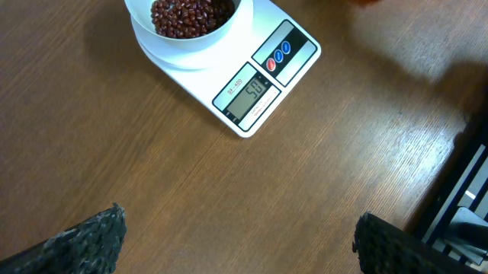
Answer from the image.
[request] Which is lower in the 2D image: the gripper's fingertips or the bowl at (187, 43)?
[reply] the gripper's fingertips
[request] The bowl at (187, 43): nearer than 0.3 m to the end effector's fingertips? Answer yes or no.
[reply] yes
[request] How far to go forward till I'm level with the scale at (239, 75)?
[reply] 228 mm
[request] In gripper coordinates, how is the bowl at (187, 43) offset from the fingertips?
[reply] left 56 mm; up 49 mm; forward 187 mm
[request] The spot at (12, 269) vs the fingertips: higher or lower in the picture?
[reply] lower
